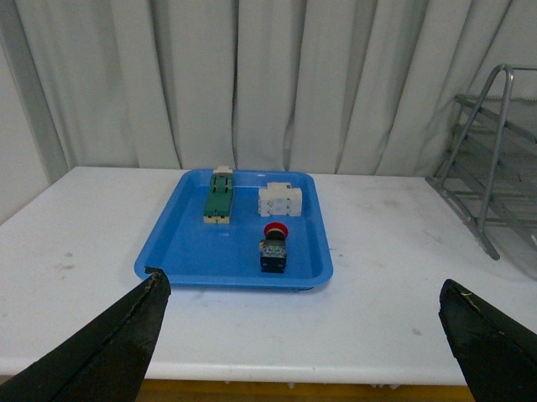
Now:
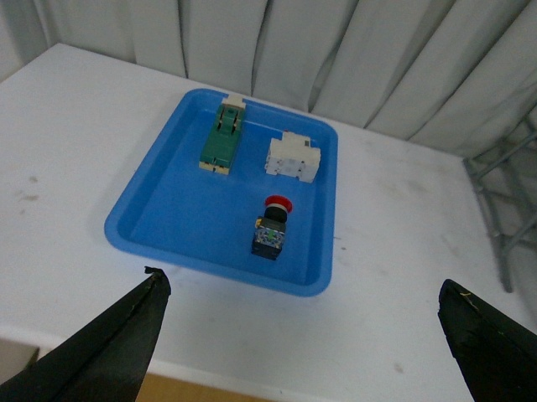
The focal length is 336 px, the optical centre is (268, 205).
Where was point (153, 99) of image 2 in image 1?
[158, 186]
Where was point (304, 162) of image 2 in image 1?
[290, 198]
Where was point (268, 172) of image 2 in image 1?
[262, 215]
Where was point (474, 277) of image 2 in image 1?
[462, 254]
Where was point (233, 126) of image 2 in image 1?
[226, 186]
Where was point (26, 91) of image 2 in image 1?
[55, 200]
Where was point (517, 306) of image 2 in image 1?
[508, 268]
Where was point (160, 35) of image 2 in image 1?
[157, 139]
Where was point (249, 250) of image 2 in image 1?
[259, 270]
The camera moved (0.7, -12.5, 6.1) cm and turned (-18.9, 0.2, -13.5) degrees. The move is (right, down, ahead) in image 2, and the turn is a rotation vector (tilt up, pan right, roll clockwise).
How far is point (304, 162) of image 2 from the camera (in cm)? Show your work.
In image 1: (290, 198)
Lens distortion: small
Corrected for the turn = (290, 198) rotated by (18.9, -0.2, 13.5) degrees = (305, 89)
Disparity in y = 89 - 162 = -73 px
Pixels from centre = 89 - 205 = -116 px
Depth = (focal length · move down - pixels from centre · move ahead) / disparity = (336 · (-12.5) - (-116) · 6.1) / (-73) = (-4200 - (-707.6)) / (-73) = -3492.4 / (-73) = 47.8 cm
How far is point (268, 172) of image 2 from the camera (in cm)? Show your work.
In image 1: (262, 215)
Lens distortion: small
Corrected for the turn = (262, 215) rotated by (18.9, -0.2, 13.5) degrees = (272, 100)
Disparity in y = 100 - 172 = -72 px
Pixels from centre = 100 - 205 = -105 px
Depth = (focal length · move down - pixels from centre · move ahead) / disparity = (336 · (-12.5) - (-105) · 6.1) / (-72) = (-4200 - (-640.5)) / (-72) = -3559.5 / (-72) = 49.4 cm
